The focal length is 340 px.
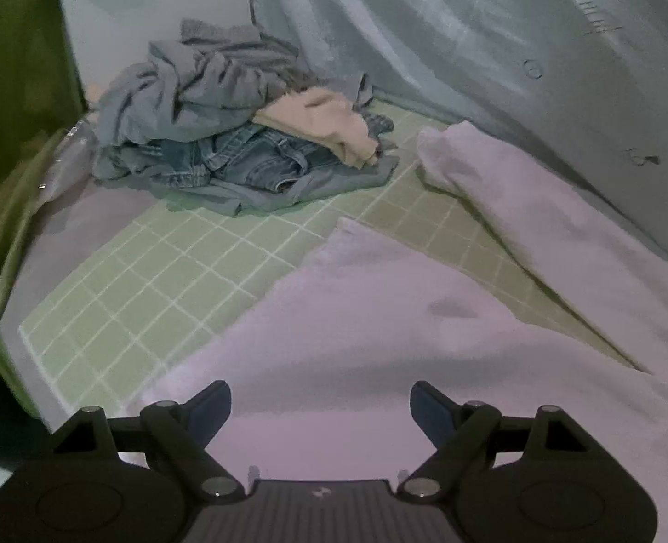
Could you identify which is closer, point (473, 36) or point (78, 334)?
point (78, 334)

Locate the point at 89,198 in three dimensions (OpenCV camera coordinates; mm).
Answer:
(-335, -109, 382)

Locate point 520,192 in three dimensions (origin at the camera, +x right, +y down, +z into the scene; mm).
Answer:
(249, -109, 405)

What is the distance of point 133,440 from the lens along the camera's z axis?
7.5cm

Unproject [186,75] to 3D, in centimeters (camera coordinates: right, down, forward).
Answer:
(-15.0, -21.1, 29.6)

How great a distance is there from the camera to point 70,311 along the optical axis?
0.26m

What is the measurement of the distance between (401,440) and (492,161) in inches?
15.59

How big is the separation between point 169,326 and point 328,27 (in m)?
0.59

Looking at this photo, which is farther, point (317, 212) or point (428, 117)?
point (428, 117)

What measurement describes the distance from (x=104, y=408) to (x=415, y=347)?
251 mm

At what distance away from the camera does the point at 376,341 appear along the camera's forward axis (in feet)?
0.86

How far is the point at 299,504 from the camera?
0.05m

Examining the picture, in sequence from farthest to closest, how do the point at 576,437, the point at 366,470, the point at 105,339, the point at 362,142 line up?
the point at 362,142 > the point at 105,339 > the point at 366,470 > the point at 576,437

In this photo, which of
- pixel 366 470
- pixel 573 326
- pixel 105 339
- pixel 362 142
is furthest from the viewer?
pixel 362 142

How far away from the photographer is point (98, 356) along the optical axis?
235 mm

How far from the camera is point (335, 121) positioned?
393 millimetres

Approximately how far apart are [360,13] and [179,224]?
1.542 feet

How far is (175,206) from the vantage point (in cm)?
36.3

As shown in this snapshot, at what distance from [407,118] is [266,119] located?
29.6 cm

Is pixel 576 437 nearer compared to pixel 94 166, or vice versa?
pixel 576 437

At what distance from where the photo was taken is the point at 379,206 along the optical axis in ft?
1.23

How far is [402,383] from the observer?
240mm

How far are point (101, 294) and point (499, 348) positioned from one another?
0.37 meters
